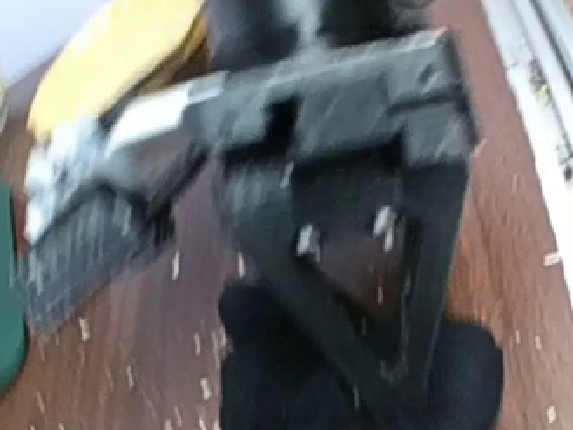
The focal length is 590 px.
the spot at (368,277) camera depth	23.0 centimeters
the spot at (276,286)–the spot at (253,397) distance	8.0 centimeters
camera range to the spot at (415,138)	13.1 centimeters
the spot at (415,138) → the spot at (338,197) length	2.8 centimeters
farther from camera (the spot at (253,397) vs the spot at (338,197))	The spot at (253,397)
the spot at (390,107) distance from viewpoint	12.8 centimeters
farther one between the spot at (319,115) and the spot at (276,286)	The spot at (276,286)
